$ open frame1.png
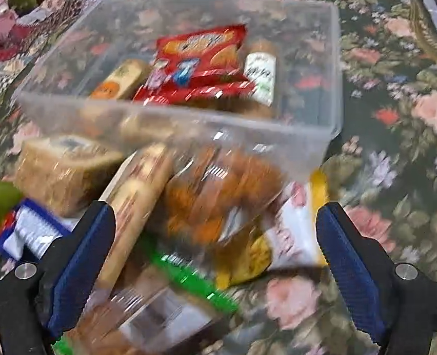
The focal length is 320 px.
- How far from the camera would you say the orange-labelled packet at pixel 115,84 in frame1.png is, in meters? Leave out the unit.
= 0.282
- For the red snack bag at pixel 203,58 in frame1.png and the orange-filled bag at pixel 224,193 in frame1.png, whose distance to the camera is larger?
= red snack bag
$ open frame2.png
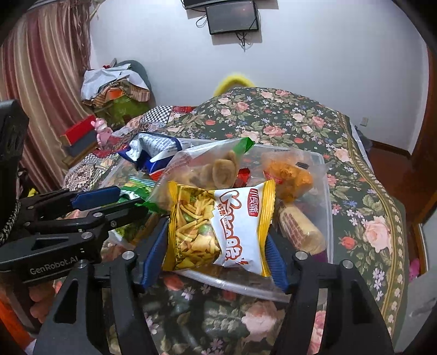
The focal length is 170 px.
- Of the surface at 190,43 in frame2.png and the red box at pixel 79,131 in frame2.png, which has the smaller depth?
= red box at pixel 79,131 in frame2.png
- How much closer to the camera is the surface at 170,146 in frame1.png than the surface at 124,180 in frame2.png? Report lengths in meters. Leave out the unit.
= 0.090
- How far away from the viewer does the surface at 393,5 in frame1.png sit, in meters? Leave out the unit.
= 0.450
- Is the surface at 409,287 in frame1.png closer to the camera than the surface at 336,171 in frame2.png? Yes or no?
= Yes.
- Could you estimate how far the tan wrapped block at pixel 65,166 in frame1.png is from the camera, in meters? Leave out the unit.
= 0.182
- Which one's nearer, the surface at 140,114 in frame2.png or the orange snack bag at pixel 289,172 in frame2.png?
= orange snack bag at pixel 289,172 in frame2.png
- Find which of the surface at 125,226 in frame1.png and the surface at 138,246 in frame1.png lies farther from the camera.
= surface at 138,246 in frame1.png
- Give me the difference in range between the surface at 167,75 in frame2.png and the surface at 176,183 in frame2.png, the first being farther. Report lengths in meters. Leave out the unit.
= 1.268
